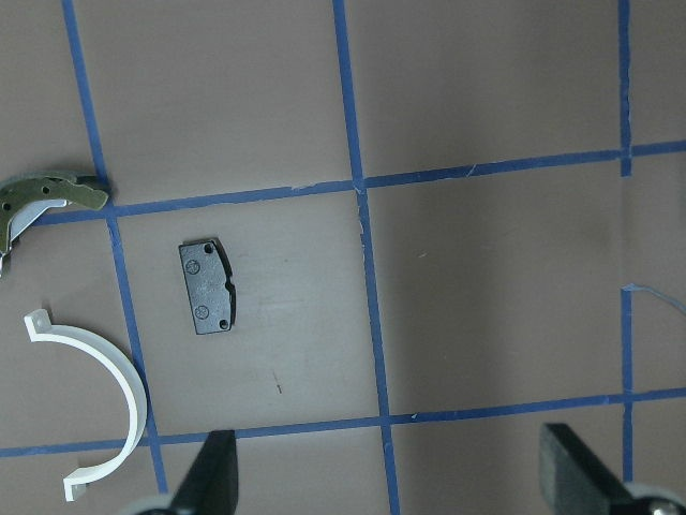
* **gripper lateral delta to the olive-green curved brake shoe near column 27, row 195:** left: 30.6 cm
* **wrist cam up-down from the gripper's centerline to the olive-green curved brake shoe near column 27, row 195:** up: 8.2 cm
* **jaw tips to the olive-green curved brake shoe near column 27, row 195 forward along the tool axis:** 30.1 cm
